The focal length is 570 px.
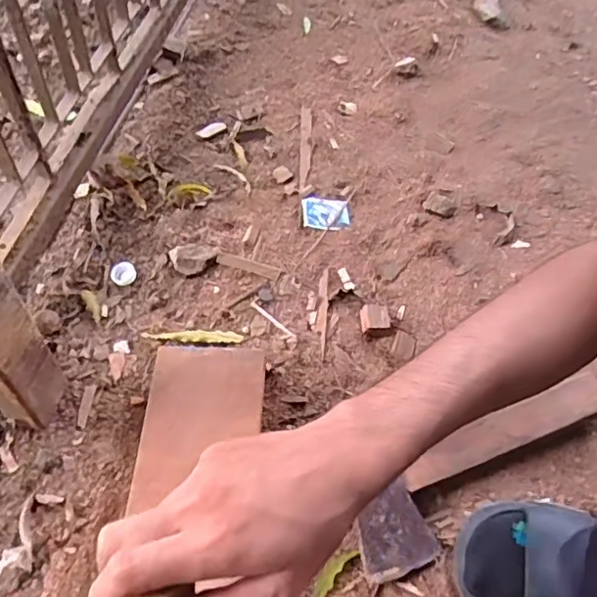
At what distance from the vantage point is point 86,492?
58.5cm

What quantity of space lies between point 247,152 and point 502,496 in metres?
0.594

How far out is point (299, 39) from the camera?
3.455ft

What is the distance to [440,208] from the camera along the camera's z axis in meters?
0.829

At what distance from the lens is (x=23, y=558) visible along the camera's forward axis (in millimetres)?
544

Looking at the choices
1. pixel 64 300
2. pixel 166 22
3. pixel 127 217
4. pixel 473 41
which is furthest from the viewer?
pixel 473 41

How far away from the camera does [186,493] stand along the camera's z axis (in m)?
0.302

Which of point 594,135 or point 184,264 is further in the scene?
point 594,135

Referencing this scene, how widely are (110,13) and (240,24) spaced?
36.3 centimetres

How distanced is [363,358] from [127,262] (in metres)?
0.329

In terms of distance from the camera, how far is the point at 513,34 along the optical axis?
43.39 inches

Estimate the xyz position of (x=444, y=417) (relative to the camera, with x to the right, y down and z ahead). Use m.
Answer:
(0.086, 0.070, 0.336)

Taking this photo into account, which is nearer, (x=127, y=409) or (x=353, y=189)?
(x=127, y=409)

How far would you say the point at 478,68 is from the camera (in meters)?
1.047

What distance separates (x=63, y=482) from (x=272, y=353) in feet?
0.840

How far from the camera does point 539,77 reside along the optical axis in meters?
1.028

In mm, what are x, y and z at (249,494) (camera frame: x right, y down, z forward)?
(-25, 100, 295)

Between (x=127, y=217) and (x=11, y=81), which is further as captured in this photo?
(x=127, y=217)

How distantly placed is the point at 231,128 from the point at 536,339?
0.674 m

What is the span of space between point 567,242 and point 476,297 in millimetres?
197

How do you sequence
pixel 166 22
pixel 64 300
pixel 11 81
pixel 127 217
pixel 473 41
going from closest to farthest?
pixel 11 81 < pixel 64 300 < pixel 127 217 < pixel 166 22 < pixel 473 41

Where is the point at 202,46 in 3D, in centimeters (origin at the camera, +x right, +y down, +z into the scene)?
(-17.9, -46.8, 103.3)

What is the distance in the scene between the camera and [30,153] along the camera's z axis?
670 mm
